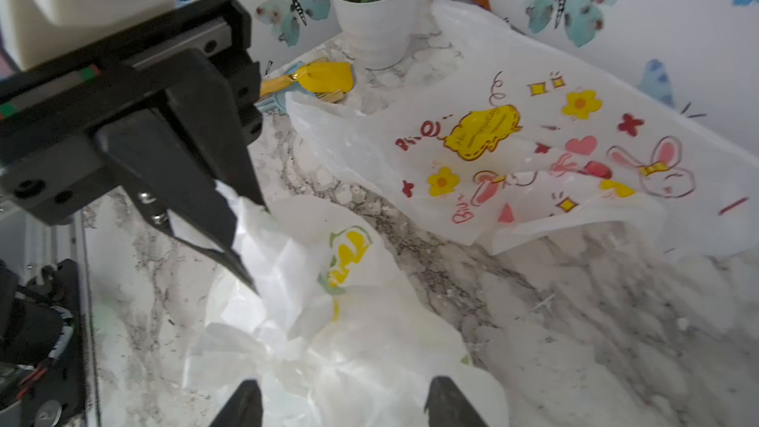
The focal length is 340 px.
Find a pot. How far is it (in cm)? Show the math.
Position in the image: (378, 25)
Edge pixels: (339, 25), (417, 13)
Apparent size = √((417 - 339)² + (25 - 13)²) = 79 px
Real size ≈ 11.4 cm
Depth = focal length × real size / apparent size = 340 × 11.4 / 79 = 49.1 cm
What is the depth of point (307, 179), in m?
0.468
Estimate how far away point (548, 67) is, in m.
0.408
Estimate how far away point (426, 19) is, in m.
0.580
